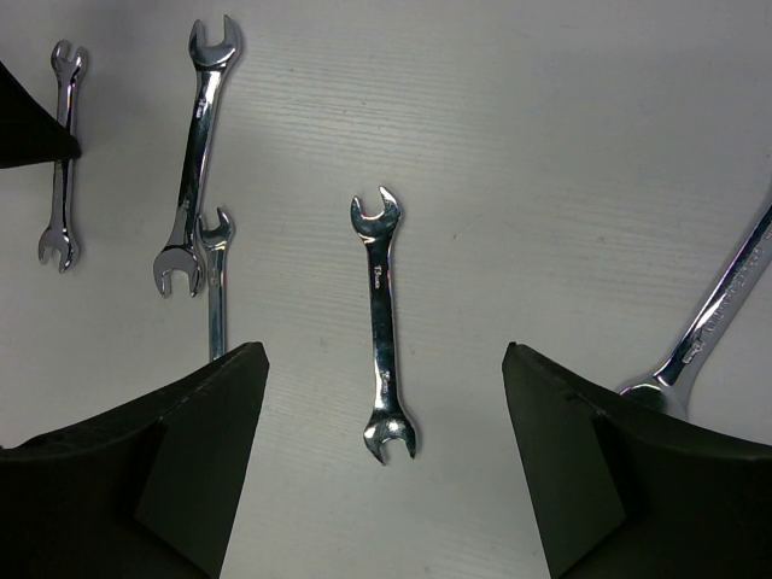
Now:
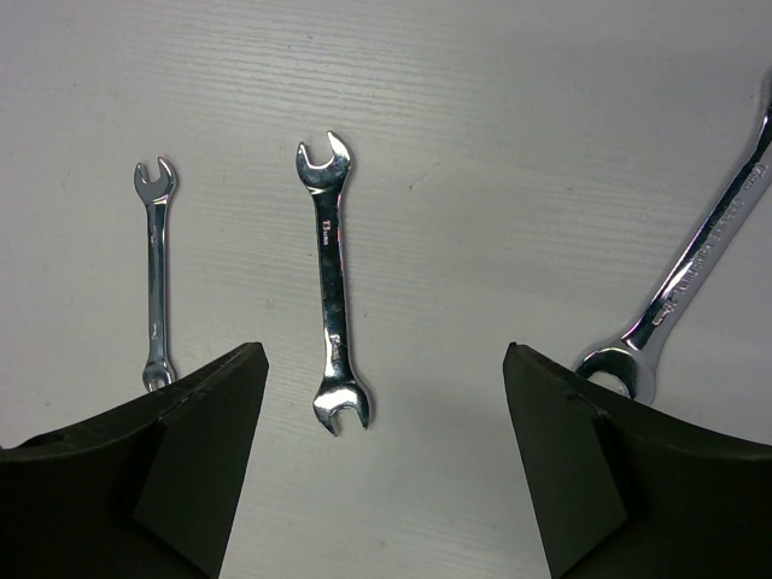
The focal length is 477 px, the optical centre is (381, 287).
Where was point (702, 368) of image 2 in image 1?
[731, 404]
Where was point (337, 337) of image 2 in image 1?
[386, 372]
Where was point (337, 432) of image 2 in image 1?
[385, 461]
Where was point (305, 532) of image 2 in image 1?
[354, 557]
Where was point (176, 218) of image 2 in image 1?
[236, 263]
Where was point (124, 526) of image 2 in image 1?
on the gripper
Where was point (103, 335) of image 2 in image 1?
[167, 369]
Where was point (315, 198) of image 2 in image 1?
[367, 246]
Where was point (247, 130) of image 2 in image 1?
[305, 185]
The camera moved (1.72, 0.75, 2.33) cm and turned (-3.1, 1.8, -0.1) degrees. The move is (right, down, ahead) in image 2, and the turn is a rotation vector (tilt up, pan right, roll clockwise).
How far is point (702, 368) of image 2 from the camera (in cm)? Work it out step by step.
In image 1: (731, 404)
Lens distortion: small
With the camera's turn undone = (731, 404) rotated by (3.1, -1.8, 0.1) degrees = (704, 375)
Disparity in y = 375 - 368 = 7 px, too small to triangulate
Depth ≈ 21.7 cm
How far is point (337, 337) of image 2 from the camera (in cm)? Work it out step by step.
In image 1: (386, 372)
Lens distortion: small
With the camera's turn undone = (386, 372) rotated by (3.1, -1.8, 0.1) degrees = (371, 346)
Disparity in x = 371 - 337 = 34 px
Pixels from centre = 371 - 381 = -10 px
Depth = (focal length × move right - pixels from centre × move ahead) / disparity = (477 × 1.72 - (-10) × 2.33) / 34 = (820.44 - (-23.3)) / 34 = 843.74 / 34 = 24.8 cm
